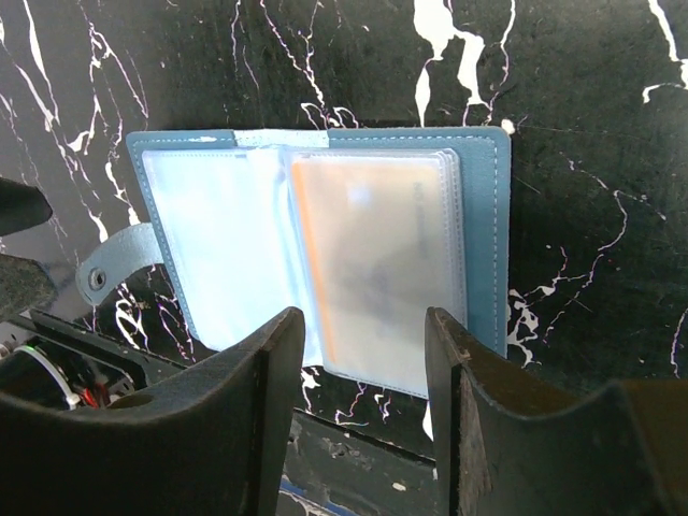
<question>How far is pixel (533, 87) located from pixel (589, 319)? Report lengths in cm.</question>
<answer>7.1 centimetres</answer>
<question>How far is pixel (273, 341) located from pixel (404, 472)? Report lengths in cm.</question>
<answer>14.4 centimetres</answer>
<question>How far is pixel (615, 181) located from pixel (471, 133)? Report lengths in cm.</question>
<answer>4.1 centimetres</answer>
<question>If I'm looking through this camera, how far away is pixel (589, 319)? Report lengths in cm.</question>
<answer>13.7 centimetres</answer>
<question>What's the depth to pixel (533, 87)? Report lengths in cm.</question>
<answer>11.9 centimetres</answer>
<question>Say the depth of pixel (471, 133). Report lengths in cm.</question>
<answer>13.1 centimetres</answer>
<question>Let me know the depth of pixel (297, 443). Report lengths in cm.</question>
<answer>25.7 centimetres</answer>
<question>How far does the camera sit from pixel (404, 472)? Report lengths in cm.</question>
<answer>21.9 centimetres</answer>
